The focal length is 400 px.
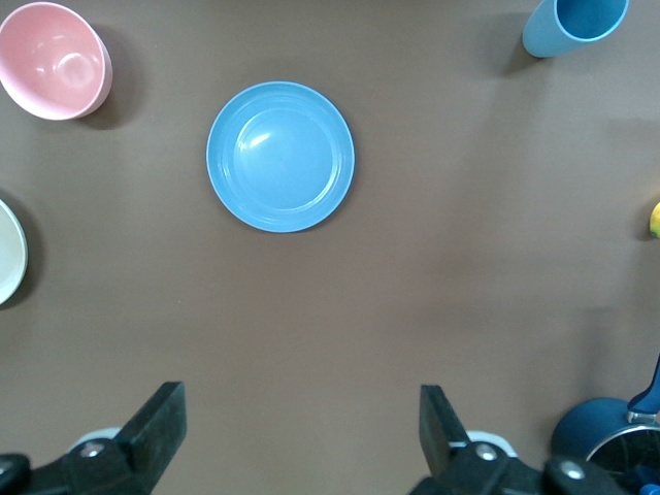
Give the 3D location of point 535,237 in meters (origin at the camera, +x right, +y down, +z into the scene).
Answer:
(0.294, -0.017, 0.575)

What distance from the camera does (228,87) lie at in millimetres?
544

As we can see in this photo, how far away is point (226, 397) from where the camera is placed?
627mm

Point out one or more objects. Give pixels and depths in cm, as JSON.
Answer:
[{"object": "dusty blue plate", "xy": [281, 156], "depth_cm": 55.6}]

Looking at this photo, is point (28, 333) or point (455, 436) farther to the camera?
point (28, 333)

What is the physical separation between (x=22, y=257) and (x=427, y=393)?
642 millimetres

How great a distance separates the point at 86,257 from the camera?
0.588 meters

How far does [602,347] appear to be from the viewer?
1.984 ft

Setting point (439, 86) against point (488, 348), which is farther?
point (488, 348)

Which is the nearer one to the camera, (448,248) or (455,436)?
(455,436)

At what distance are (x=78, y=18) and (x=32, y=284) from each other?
0.381m

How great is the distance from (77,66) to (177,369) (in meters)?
0.454

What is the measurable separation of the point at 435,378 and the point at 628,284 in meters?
0.318

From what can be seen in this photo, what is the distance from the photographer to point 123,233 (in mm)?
581

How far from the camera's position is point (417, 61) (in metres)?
0.535

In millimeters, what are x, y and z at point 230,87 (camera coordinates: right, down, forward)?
(-140, -222, 544)

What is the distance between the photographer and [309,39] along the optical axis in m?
0.532

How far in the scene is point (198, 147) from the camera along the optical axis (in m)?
0.559
